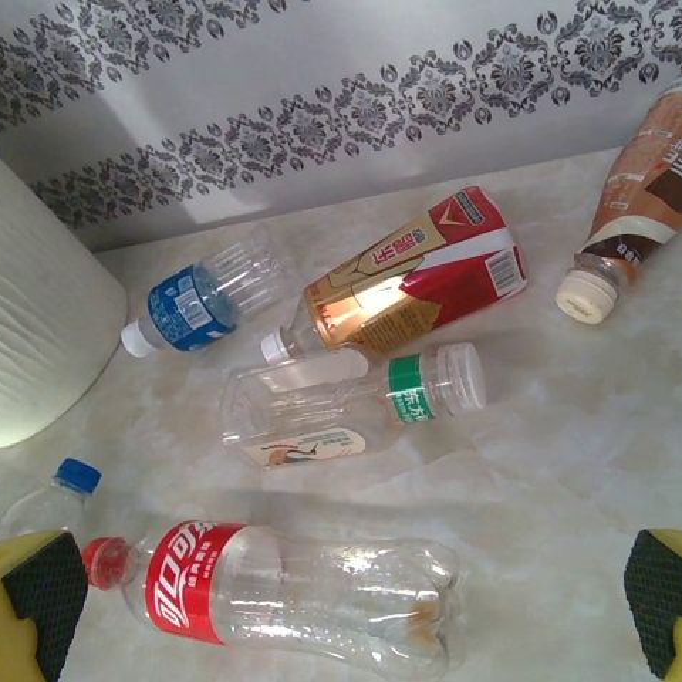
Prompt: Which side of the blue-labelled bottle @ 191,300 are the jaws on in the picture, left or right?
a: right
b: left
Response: a: right

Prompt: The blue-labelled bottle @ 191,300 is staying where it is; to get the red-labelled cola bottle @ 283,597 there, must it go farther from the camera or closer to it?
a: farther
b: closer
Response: a: farther

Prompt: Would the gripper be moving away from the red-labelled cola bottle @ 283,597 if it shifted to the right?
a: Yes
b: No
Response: a: Yes

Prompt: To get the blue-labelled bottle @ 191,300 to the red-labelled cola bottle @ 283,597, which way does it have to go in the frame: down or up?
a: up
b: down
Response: b: down

